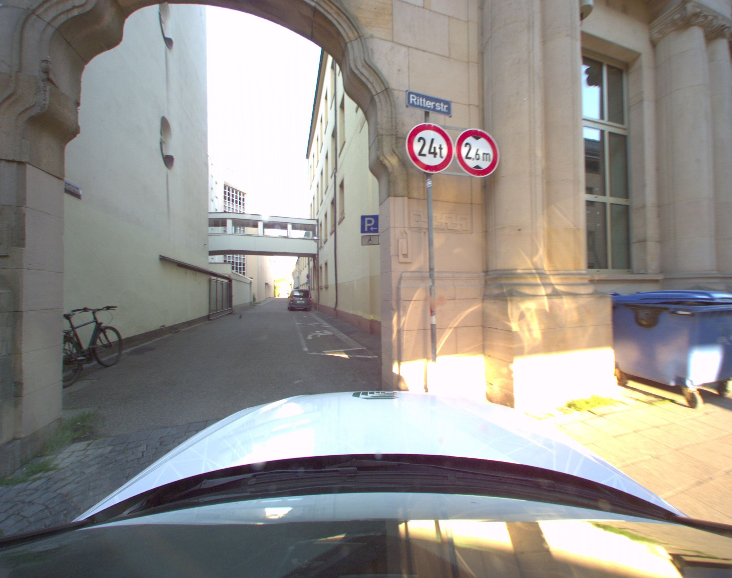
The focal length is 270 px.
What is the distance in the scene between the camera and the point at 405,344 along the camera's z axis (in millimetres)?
3298

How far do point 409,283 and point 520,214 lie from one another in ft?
5.36

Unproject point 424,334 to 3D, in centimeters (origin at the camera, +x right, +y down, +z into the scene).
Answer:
(65, 57, 336)

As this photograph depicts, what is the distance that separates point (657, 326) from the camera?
3.46m

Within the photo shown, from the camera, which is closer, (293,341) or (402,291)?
(402,291)

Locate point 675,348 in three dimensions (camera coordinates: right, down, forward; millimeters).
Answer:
(3685, 725, 3320)

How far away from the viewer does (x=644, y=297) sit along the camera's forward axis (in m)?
3.55

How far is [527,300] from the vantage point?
3249mm

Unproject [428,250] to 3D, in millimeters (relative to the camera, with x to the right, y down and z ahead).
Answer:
(727, -464, 3493)

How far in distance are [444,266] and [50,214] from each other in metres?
4.10

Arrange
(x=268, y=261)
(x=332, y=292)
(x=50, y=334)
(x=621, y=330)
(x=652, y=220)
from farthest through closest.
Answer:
(x=268, y=261), (x=332, y=292), (x=652, y=220), (x=621, y=330), (x=50, y=334)

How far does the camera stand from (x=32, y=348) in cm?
238

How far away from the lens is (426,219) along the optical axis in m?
3.29

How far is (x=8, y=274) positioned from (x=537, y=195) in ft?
18.3

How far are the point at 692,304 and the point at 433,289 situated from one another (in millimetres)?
2965

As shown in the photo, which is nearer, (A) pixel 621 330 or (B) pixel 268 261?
(A) pixel 621 330

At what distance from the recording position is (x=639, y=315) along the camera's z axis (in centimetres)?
356

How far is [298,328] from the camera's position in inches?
380

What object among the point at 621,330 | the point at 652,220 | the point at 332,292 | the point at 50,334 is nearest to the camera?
the point at 50,334

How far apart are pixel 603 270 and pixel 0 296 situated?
7533 mm

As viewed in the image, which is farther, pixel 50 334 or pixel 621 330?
pixel 621 330

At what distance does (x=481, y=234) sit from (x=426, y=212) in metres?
0.88

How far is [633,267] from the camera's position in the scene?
492cm
